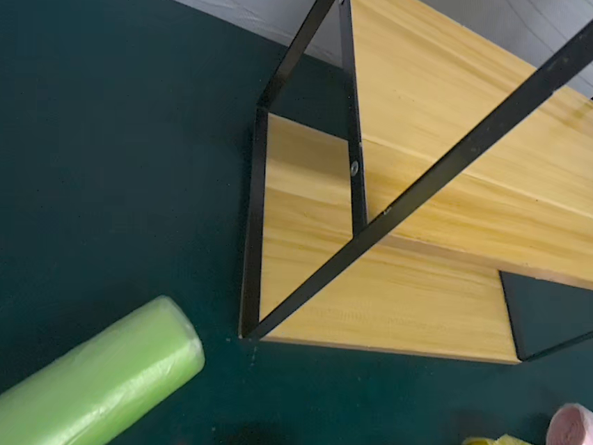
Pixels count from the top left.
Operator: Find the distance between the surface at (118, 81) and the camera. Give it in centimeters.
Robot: 41.8 cm
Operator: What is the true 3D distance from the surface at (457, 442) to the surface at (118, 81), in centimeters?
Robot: 39.3 cm
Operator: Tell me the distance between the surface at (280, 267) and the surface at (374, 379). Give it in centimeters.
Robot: 11.4 cm
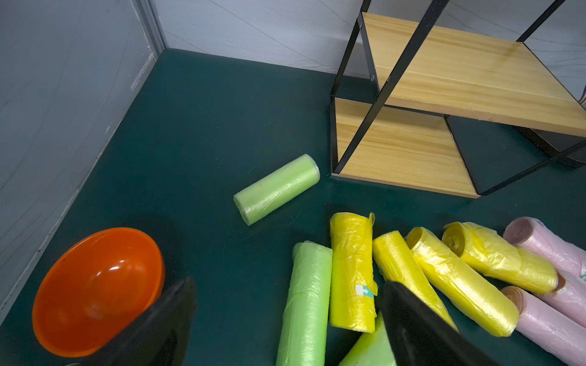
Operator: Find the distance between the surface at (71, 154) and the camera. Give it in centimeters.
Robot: 33.9 cm
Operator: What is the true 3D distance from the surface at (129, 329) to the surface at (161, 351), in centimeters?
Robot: 2.3 cm
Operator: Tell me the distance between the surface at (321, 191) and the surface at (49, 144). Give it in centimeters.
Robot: 42.3 cm
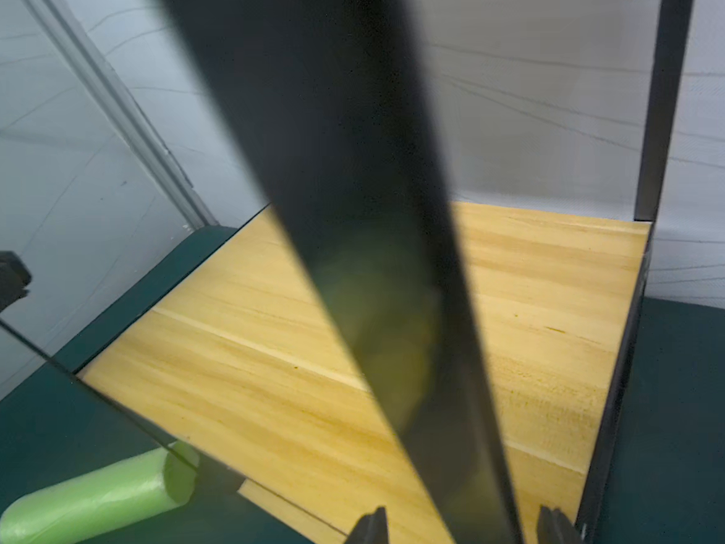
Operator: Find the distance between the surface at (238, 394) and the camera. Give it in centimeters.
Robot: 23.4 cm
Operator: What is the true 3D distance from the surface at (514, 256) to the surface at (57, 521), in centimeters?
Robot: 43.5 cm
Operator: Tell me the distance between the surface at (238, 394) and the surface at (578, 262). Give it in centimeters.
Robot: 19.5 cm
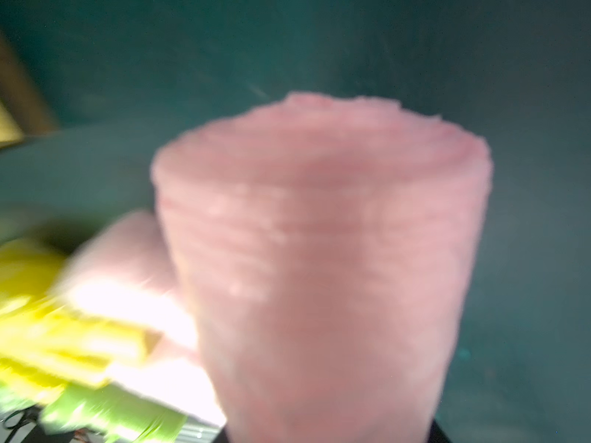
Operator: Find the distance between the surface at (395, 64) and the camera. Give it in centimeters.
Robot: 9.2 cm
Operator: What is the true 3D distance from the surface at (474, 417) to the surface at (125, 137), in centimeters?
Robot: 33.0 cm
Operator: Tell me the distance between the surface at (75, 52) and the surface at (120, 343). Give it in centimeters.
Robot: 15.5 cm
